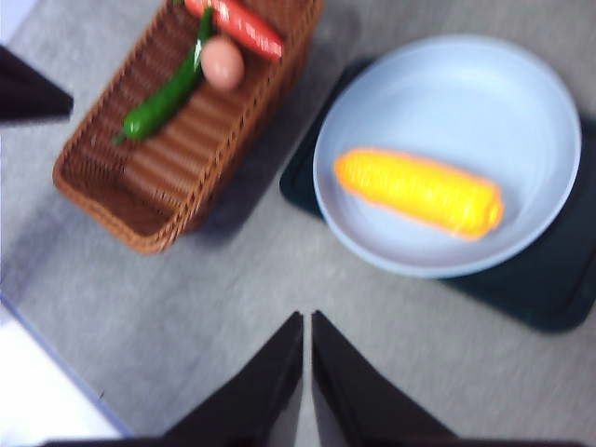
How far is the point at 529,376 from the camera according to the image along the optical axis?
286mm

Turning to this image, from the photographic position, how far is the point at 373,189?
0.330 metres

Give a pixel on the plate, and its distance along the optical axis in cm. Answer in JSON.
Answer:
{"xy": [549, 112], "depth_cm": 31.8}

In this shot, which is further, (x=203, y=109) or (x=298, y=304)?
(x=203, y=109)

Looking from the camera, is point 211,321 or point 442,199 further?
point 211,321

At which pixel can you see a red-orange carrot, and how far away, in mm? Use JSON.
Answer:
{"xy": [237, 23], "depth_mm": 433}

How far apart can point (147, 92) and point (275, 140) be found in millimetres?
168

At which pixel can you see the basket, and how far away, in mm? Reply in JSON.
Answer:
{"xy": [158, 177], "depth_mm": 458}

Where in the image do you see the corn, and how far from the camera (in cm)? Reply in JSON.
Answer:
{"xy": [420, 192], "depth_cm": 30.8}

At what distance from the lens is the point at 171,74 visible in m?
0.488

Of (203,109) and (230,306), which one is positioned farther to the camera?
(203,109)

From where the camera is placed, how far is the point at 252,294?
14.97 inches

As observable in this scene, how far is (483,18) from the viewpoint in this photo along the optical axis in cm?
38.8

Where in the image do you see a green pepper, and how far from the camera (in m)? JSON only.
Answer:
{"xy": [162, 101], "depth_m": 0.456}

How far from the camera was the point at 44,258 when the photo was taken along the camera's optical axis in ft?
1.616

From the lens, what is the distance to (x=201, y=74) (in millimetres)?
465

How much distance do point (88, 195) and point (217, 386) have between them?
22.3cm

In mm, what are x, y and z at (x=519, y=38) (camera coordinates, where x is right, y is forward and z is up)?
(187, 369, 161)

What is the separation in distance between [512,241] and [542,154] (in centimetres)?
7.7

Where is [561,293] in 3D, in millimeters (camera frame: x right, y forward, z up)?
(177, 293, -50)

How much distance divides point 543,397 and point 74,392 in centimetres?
41.1

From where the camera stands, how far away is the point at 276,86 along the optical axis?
38.2cm
